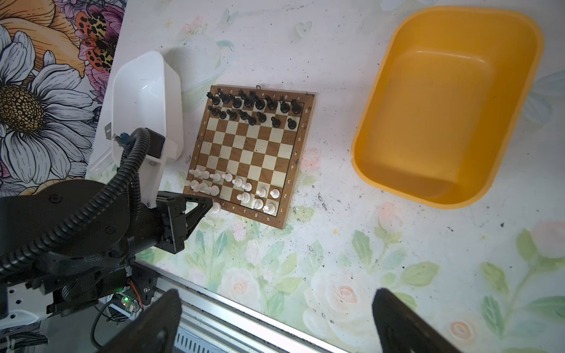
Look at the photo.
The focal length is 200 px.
1. Which way is the yellow plastic tray seen at column 443, row 122 from the gripper, left or right?
Right.
2. How far is the yellow plastic tray seen at column 443, row 122 beyond where the jaws currently end, along the gripper axis?
Approx. 9.8 inches.
3. In the hand cam, gripper up or down to aim squarely at the black plastic chessmen seen at column 253, row 105?
Up.
4. In this picture, the black plastic chessmen seen at column 253, row 105 is left of the gripper or right?
Left.
